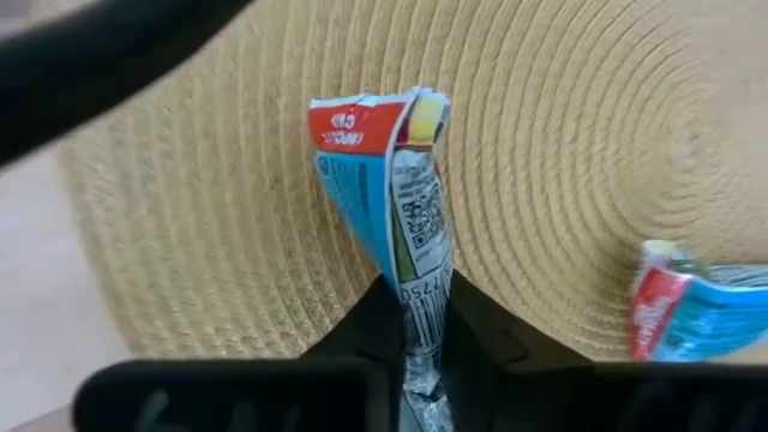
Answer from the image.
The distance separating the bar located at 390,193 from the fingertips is 0.04 m.
